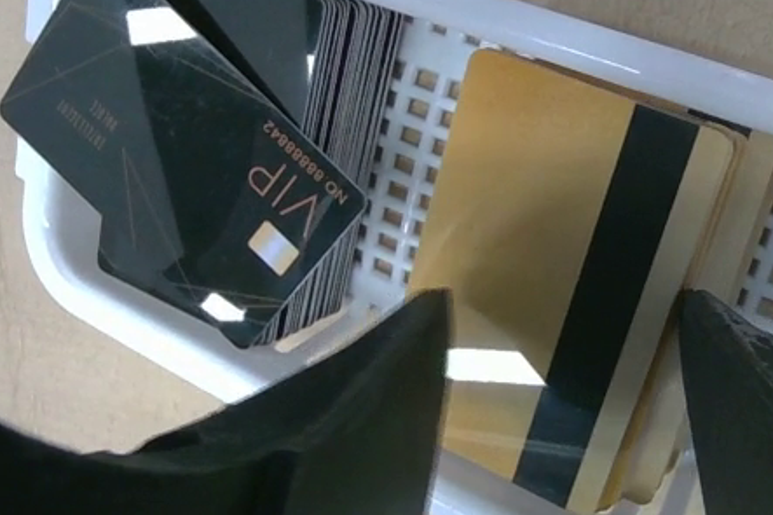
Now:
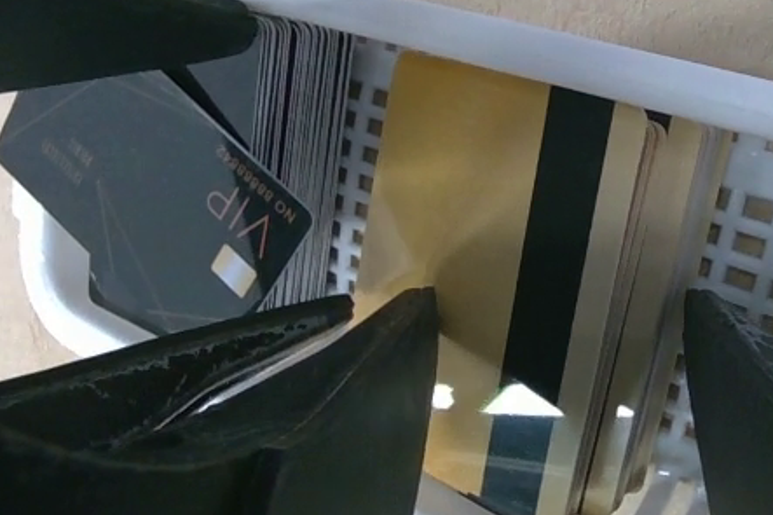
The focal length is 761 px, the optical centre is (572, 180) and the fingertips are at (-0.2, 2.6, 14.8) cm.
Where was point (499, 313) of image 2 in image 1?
[558, 302]
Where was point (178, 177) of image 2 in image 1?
[218, 149]
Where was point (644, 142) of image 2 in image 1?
[732, 152]
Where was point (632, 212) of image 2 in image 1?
[711, 216]
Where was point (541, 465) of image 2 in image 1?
[581, 450]
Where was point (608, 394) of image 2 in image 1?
[654, 383]
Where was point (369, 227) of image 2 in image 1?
[421, 212]
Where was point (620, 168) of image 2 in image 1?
[703, 173]
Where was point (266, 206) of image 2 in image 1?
[315, 186]
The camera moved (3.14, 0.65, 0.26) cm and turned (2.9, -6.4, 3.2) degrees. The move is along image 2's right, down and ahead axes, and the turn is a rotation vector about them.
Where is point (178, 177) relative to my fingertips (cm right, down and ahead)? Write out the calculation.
In image 1: (218, 149)
Lens distortion: small
Corrected for the turn = (218, 149) rotated by (-2.9, 6.4, -3.2) degrees = (317, 205)
Disparity in x = 317 - 178 = 139 px
Pixels from centre = 317 - 572 = -255 px
Depth = (focal length * move right - pixels from centre * move ahead) / disparity = (761 * 3.14 - (-255) * 0.26) / 139 = (2389.54 - (-66.3)) / 139 = 2455.84 / 139 = 17.7 cm
Right of the camera = (x - centre x) * depth / focal length = (178 - 572) * 17.7 / 761 = -9.2 cm
Down from the camera = (y - centre y) * depth / focal length = (177 - 180) * 17.7 / 761 = -0.1 cm
From the fingertips = (right, down, depth) - fingertips = (-9.2, -0.1, 17.7) - (-0.2, 2.6, 14.8) = (-9.0, -2.7, 2.9) cm
Between the fingers? no
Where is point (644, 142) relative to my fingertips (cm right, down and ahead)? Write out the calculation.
In image 1: (732, 152)
Lens distortion: small
Corrected for the turn = (732, 152) rotated by (-2.9, 6.4, -3.2) degrees = (822, 179)
Disparity in x = 822 - 644 = 178 px
Pixels from centre = 822 - 572 = 250 px
Depth = (focal length * move right - pixels from centre * move ahead) / disparity = (761 * 3.14 - 250 * 0.26) / 178 = (2389.54 - 65) / 178 = 2324.54 / 178 = 13.1 cm
Right of the camera = (x - centre x) * depth / focal length = (644 - 572) * 13.1 / 761 = 1.2 cm
Down from the camera = (y - centre y) * depth / focal length = (142 - 180) * 13.1 / 761 = -0.7 cm
From the fingertips = (right, down, depth) - fingertips = (1.2, -0.7, 13.1) - (-0.2, 2.6, 14.8) = (1.4, -3.3, -1.7) cm
Between the fingers? no
